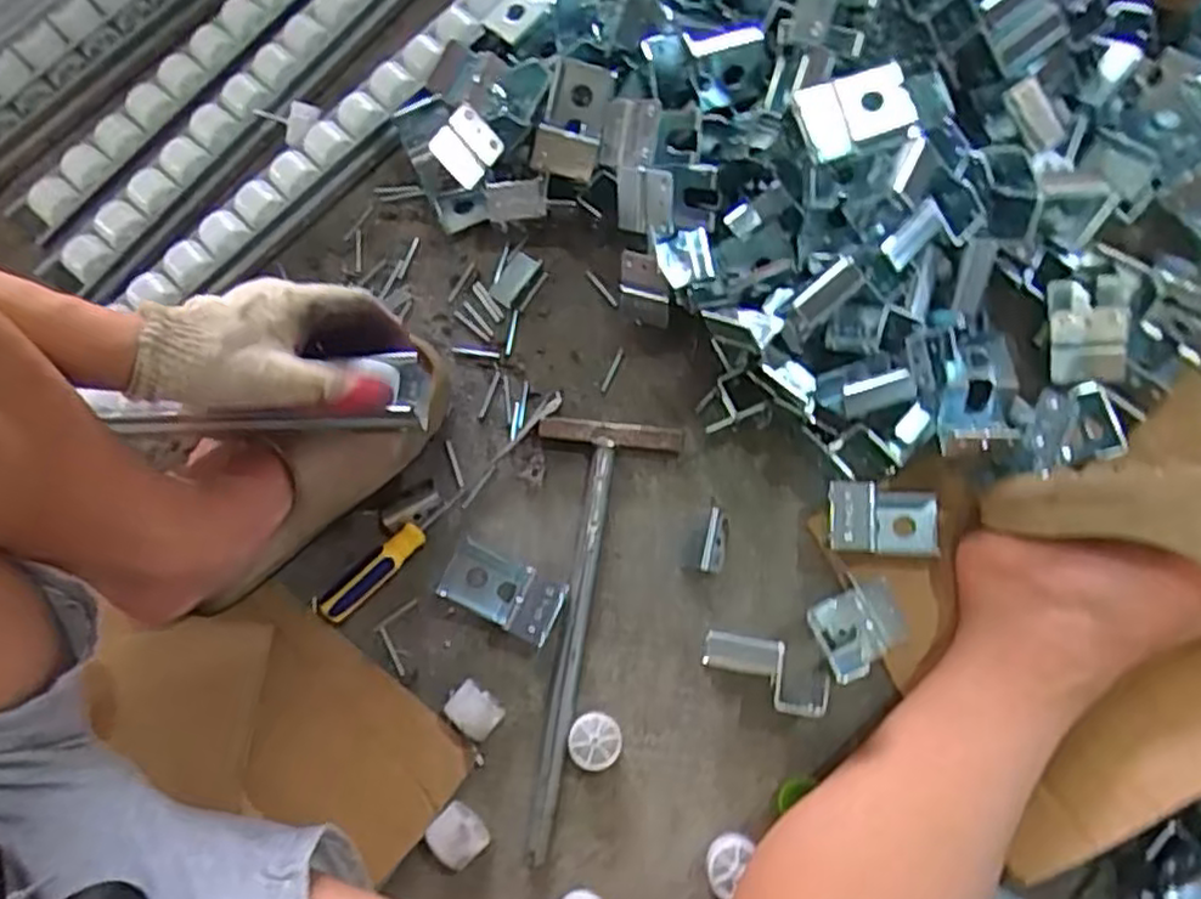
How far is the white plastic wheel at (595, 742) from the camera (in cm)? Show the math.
Edges: (595, 710), (595, 773)
True size parallel to the image plane ≈ 4.2 cm
Size in the image = 773 - 710 = 63 px
Focal length ≈ 830 px
Depth = focal length × true size / size in the image = 830 × 4.2 / 63 = 55.3 cm
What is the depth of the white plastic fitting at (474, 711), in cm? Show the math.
Edges: (452, 691), (494, 729)
True size parallel to the image plane ≈ 3.9 cm
Size in the image = √((494 - 452)² + (729 - 691)²) = 57 px
Depth = focal length × true size / size in the image = 830 × 3.9 / 57 = 56.8 cm
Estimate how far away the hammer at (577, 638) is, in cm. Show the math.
Edges: (553, 417), (542, 865)
True size parallel to the image plane ≈ 31.3 cm
Size in the image = √((553 - 542)² + (865 - 417)²) = 448 px
Depth = focal length × true size / size in the image = 830 × 31.3 / 448 = 58.0 cm
